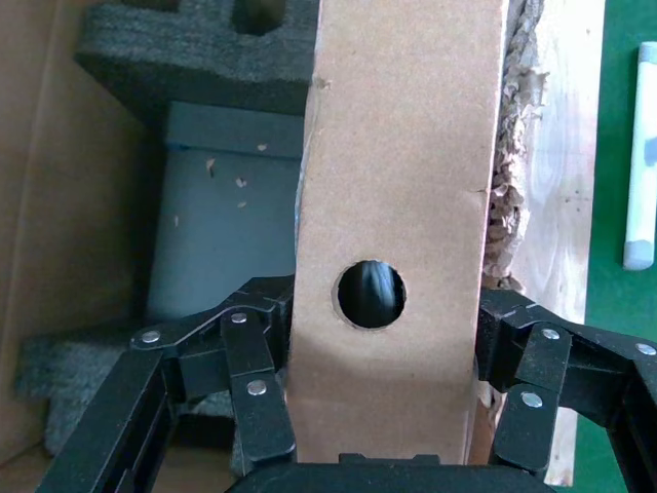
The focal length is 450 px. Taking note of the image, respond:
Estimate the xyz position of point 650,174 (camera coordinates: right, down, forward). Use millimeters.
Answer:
(303, -68, 410)

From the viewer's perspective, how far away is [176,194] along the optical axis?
0.41 m

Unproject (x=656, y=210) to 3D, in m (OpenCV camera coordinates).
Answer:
(0.310, -0.034, 0.411)

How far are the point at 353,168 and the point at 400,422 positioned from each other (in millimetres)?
71

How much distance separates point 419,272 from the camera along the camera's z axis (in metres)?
0.12

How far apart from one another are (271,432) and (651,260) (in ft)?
1.50

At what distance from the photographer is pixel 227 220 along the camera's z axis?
40.8 cm

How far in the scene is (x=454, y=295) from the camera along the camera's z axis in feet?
0.40

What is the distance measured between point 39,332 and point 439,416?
33.0cm

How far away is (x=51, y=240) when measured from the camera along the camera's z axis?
1.122 feet

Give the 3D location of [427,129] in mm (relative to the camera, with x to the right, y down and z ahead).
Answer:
(27, -31, 120)

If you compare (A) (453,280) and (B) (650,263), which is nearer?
(A) (453,280)

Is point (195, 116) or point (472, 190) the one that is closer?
point (472, 190)

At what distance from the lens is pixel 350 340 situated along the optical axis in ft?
0.40

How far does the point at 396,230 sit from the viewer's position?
121mm

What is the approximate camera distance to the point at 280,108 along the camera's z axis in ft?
1.24

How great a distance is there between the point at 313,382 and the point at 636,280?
16.31 inches

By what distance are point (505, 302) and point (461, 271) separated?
0.062ft

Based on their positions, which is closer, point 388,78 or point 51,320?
point 388,78

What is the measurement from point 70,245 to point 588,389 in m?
0.37

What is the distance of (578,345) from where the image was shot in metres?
0.11
